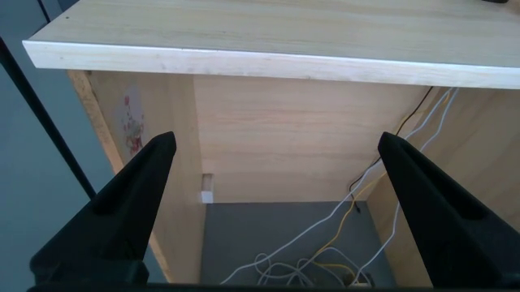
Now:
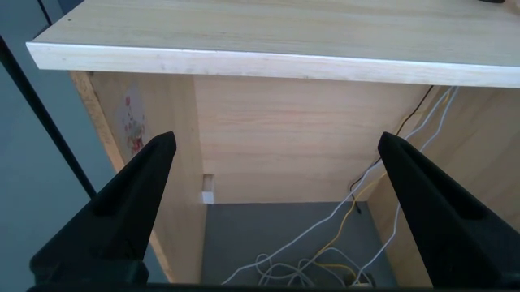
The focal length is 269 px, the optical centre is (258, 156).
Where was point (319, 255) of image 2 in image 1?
[318, 255]
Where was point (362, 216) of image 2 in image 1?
[362, 216]
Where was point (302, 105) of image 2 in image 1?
[302, 105]
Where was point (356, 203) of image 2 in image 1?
[355, 202]
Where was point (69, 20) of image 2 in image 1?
[67, 18]
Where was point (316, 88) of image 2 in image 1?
[316, 88]
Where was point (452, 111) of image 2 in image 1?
[453, 111]
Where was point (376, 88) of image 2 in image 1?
[376, 88]
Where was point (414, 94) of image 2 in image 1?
[415, 94]
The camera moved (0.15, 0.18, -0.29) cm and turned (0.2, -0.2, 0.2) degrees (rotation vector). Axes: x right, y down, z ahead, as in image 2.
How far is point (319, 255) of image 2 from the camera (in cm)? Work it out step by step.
Match in image 1: (318, 255)
Lens distortion: small
With the camera's turn undone = (318, 255) rotated by (-0.2, 0.2, -0.2) degrees = (319, 256)
Disparity in y = 256 − 255 = 1 px, too small to triangulate
Estimated depth ≈ 105.2 cm
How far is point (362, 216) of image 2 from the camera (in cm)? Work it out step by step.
Match in image 1: (362, 216)
Lens distortion: small
With the camera's turn undone = (362, 216) rotated by (-0.2, 0.2, -0.2) degrees = (363, 217)
Disparity in x = 363 − 362 = 1 px, too small to triangulate
Estimated depth ≈ 116.6 cm
